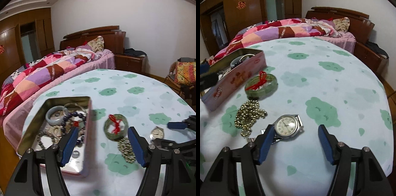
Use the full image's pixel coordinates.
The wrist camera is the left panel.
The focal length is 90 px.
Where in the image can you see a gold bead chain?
[125, 149]

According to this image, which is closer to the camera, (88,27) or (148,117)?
(148,117)

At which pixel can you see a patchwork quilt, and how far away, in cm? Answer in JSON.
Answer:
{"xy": [48, 72], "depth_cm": 83.7}

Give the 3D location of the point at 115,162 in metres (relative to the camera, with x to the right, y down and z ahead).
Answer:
(0.033, 0.121, 0.143)

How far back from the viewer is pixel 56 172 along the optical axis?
1.71 inches

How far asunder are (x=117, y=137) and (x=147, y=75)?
6.254 feet

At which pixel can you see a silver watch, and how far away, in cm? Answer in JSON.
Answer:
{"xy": [155, 133], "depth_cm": 17.2}

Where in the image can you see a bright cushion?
(187, 74)

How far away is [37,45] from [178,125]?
3.636m

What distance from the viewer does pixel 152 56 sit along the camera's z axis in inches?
56.99

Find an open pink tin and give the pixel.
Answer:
(89,135)

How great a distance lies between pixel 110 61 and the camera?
1.495 metres

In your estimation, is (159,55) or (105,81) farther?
(159,55)

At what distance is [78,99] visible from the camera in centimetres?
26.1

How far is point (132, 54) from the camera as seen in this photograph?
1424 mm

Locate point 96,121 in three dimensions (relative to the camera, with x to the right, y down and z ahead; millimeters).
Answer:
(-4, 61, 236)

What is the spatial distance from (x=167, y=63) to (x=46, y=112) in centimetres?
196.9

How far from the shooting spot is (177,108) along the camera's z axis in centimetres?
21.8

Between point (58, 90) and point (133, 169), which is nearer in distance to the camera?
point (133, 169)

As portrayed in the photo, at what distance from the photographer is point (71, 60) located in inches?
44.67

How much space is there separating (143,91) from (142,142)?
0.281 m

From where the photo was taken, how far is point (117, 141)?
0.181m

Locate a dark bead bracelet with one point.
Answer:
(71, 116)
